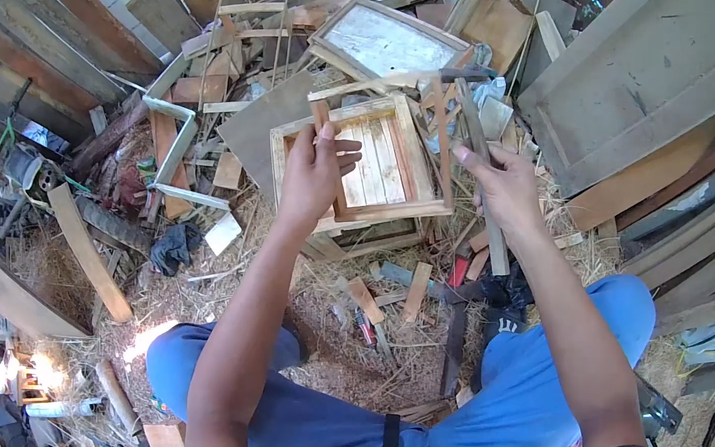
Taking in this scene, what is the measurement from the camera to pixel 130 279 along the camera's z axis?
0.945 metres

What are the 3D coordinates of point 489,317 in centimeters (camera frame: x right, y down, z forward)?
(32.6, 22.9, 69.3)

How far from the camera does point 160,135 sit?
3.096ft

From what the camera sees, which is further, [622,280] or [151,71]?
[151,71]

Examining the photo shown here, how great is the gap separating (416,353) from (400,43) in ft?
2.516

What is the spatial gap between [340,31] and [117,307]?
117.6 centimetres

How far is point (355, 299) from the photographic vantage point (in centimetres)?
75.9

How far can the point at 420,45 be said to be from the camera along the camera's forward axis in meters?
0.641

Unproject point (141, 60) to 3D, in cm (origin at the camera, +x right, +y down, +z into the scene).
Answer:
(-94.7, -73.7, 97.2)

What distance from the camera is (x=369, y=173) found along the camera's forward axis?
59.9cm

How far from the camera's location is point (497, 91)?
2.532ft

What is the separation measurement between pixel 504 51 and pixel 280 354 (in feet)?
3.483

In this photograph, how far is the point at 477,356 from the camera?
2.228 feet

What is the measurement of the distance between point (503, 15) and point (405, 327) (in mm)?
977

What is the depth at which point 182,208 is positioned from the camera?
0.921 meters

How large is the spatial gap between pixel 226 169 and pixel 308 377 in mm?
673

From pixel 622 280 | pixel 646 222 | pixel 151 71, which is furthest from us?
pixel 151 71

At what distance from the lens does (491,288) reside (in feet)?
2.052

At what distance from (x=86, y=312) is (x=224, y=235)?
847 millimetres

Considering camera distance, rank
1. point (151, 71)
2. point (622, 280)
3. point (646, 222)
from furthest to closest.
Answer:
1. point (151, 71)
2. point (646, 222)
3. point (622, 280)

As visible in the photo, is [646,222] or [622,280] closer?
[622,280]

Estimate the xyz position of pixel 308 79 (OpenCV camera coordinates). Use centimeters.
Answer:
(-12.7, -37.2, 73.2)
